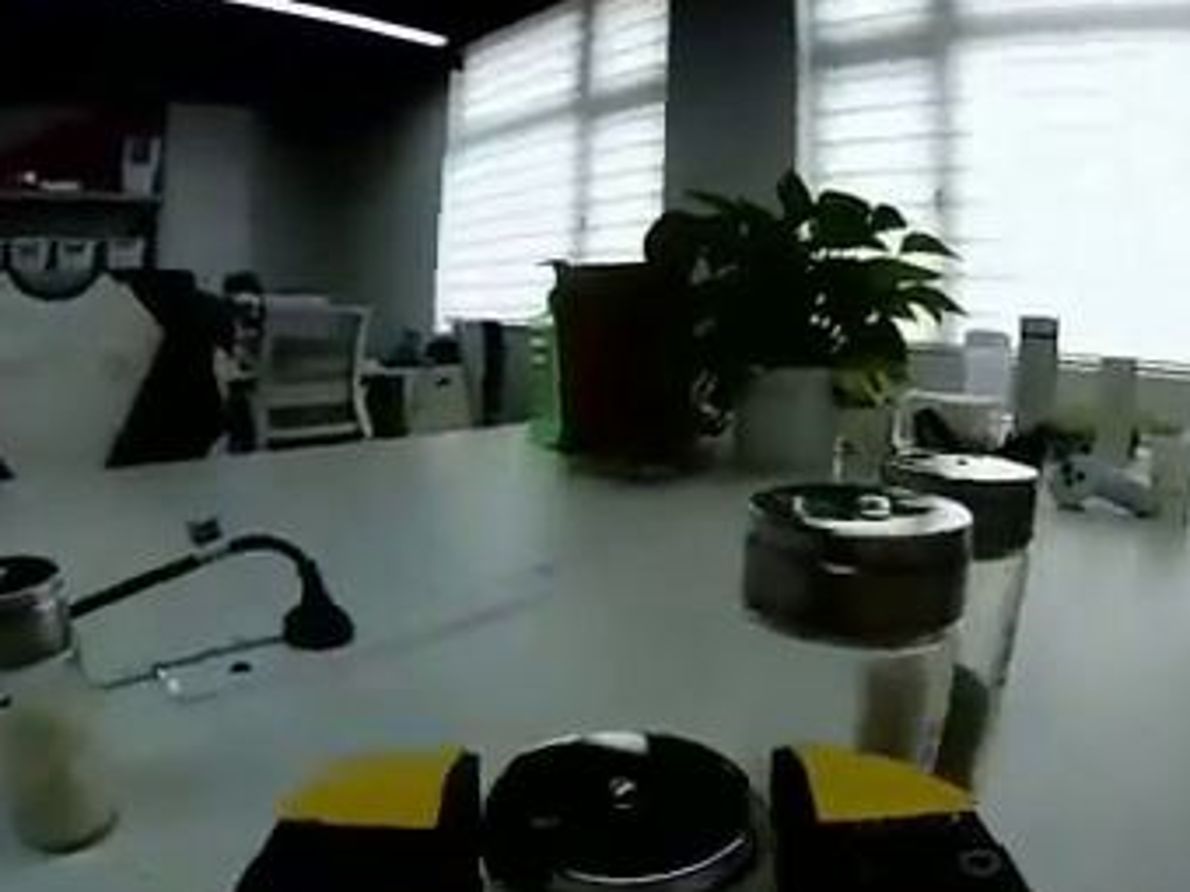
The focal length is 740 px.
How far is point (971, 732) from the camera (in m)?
0.214
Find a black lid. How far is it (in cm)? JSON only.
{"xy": [596, 820], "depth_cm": 9.8}
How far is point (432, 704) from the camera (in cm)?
29.7
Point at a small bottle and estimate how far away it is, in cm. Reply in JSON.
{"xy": [36, 708], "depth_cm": 15.2}
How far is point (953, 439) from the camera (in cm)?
84.3
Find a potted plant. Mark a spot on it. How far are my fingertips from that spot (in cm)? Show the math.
Where the fingertips would meet: at (617, 712), depth ~ 12.4 cm
Potted plant: at (806, 295), depth ~ 85.1 cm
Ahead = object depth - fingertip depth = 85.1 - 12.4 = 72.7 cm
Right of the fingertips ~ 21.1 cm
Down from the fingertips ~ -20.8 cm
Straight-line distance = sqrt(ahead**2 + right**2 + down**2) = sqrt(72.7**2 + 21.1**2 + (-20.8)**2) = 78.5 cm
